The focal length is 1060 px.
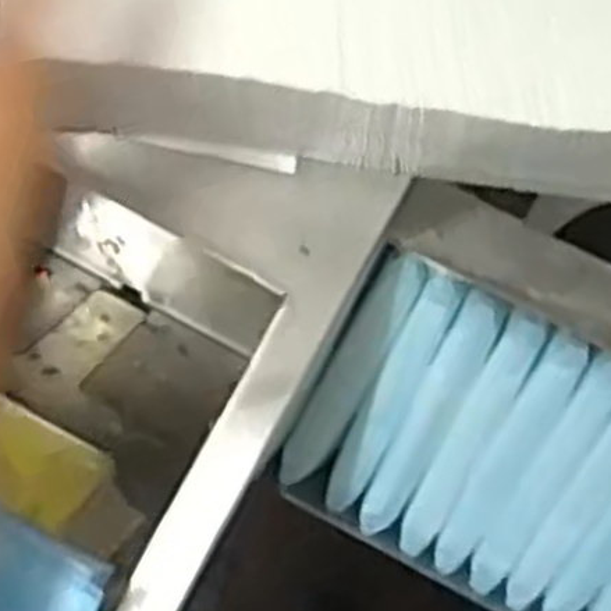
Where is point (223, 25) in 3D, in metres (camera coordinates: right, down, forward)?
(-0.025, -0.084, 0.313)

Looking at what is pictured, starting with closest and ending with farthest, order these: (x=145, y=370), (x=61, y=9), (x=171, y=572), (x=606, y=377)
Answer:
1. (x=61, y=9)
2. (x=171, y=572)
3. (x=606, y=377)
4. (x=145, y=370)

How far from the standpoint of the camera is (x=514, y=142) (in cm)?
33.3

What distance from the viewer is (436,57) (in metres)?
0.321

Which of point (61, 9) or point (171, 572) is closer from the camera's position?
point (61, 9)

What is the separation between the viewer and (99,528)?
401 millimetres

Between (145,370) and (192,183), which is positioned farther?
(145,370)

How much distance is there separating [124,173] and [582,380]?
189 millimetres

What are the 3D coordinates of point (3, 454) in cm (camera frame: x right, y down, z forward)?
(-10.7, 5.2, 37.8)

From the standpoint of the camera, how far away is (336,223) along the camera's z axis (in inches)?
14.93

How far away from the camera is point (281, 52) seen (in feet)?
1.037

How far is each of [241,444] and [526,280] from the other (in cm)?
13.0

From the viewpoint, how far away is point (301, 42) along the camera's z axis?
31.7cm

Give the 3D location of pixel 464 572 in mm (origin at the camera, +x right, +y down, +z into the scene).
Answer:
(65, 109, 451)

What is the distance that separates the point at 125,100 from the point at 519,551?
0.241 m

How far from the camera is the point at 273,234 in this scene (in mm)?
377

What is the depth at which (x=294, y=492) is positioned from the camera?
461 mm

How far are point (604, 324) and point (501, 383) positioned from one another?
4.6cm

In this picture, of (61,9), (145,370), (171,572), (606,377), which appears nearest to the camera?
(61,9)

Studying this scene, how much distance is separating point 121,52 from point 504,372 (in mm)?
199

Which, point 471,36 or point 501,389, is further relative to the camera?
point 501,389

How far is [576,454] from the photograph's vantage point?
0.423 meters
